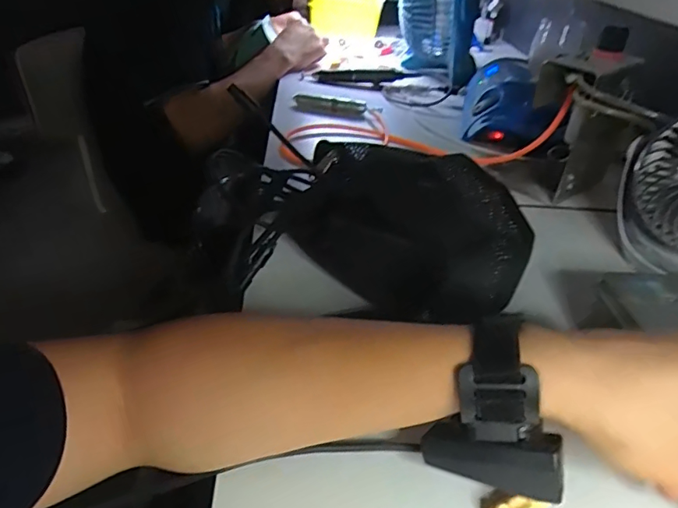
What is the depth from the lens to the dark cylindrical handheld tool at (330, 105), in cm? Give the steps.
Edges: (293, 100), (367, 107)
Physical size across the line of sight ≈ 11.0 cm
Size in pixels = √((367 - 293)² + (107 - 100)²) = 74 px
Focal length ≈ 510 px
Distance from the camera = focal length · physical size / size in pixels = 510 · 11.0 / 74 = 75.8 cm
